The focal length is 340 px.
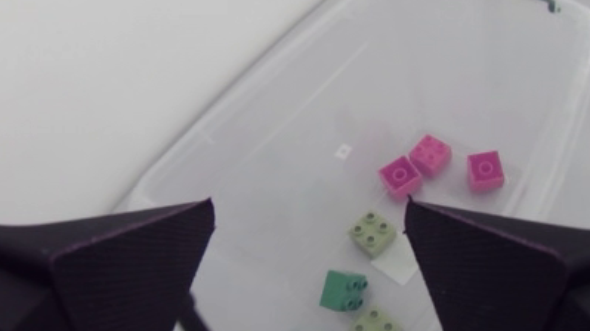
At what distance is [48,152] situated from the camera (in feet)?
1.26

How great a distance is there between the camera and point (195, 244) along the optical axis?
0.10 meters

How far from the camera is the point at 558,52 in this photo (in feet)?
0.58

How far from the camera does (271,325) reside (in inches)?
11.44

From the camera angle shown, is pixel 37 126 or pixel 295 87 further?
pixel 37 126

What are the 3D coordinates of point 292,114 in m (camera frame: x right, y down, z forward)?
(-0.002, -0.037, 0.243)

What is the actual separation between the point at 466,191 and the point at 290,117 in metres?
0.18

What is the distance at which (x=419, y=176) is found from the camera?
0.974 feet

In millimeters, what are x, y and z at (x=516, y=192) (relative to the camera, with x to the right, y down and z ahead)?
(207, 32, 266)

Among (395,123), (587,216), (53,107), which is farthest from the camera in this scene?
(53,107)

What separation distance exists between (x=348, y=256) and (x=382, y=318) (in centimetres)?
7.5

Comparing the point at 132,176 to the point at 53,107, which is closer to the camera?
the point at 53,107

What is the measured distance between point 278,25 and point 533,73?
1.560 feet

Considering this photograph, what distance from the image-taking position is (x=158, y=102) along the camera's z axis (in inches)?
19.08

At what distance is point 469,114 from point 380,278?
0.18 meters

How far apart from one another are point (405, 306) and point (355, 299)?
44mm

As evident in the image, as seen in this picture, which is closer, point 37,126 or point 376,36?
point 376,36

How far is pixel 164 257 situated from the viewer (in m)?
0.08

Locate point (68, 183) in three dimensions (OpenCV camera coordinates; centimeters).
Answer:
(-33.8, 3.9, 42.1)

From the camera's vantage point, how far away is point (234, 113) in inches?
8.50

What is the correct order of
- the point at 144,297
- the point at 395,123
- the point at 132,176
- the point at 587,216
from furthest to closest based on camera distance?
the point at 132,176, the point at 395,123, the point at 587,216, the point at 144,297

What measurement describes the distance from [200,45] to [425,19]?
1.199 ft

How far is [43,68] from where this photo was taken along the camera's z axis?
33.9 centimetres
